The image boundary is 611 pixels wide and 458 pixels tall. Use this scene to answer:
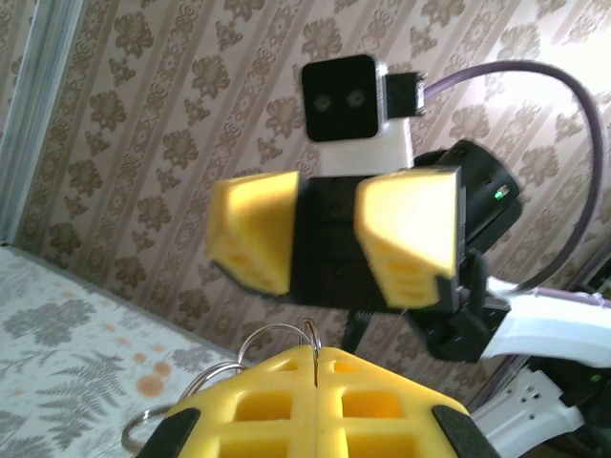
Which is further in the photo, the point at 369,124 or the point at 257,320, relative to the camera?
the point at 257,320

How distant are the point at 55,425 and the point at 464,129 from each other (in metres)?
0.719

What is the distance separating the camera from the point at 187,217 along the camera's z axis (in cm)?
69.6

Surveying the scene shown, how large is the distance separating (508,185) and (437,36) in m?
0.454

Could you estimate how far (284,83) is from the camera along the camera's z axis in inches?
24.39

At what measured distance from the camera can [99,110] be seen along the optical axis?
65.0 centimetres

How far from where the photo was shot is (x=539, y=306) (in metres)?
0.320

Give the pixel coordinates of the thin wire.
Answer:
(310, 334)

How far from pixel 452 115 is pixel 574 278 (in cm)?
38.6

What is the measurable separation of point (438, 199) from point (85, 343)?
61.8 cm

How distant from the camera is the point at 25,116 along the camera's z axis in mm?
639

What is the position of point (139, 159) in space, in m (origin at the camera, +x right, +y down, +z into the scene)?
(-0.306, -0.127, 0.671)

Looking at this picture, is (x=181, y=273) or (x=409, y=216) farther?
(x=181, y=273)

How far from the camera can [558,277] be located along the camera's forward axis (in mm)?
691

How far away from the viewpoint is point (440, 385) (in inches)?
30.24

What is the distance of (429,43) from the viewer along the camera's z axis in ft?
1.935

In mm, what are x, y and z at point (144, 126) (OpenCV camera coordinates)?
(-290, -182, 654)

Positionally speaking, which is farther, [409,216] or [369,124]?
[369,124]
